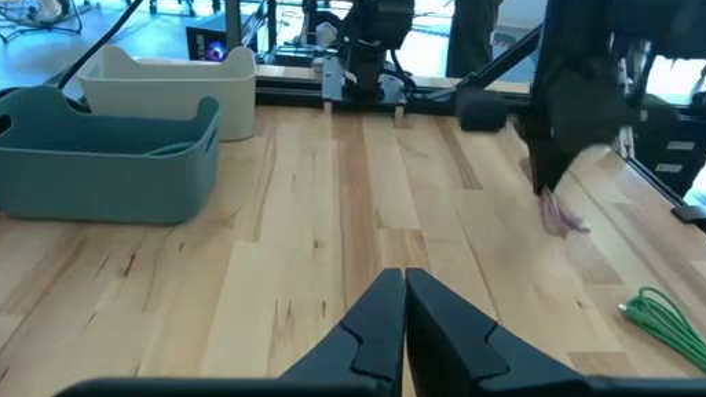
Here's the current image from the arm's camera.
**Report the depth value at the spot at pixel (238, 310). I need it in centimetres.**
34.3

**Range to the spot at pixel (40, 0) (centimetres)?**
353.4

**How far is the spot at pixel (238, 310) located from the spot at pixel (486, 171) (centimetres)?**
35.7

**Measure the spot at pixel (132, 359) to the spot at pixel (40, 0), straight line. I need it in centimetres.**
427.4

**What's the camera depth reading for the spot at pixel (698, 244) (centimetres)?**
45.9

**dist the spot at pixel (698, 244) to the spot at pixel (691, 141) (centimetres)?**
37.4

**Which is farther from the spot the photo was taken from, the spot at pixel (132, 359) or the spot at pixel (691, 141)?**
spot at pixel (691, 141)

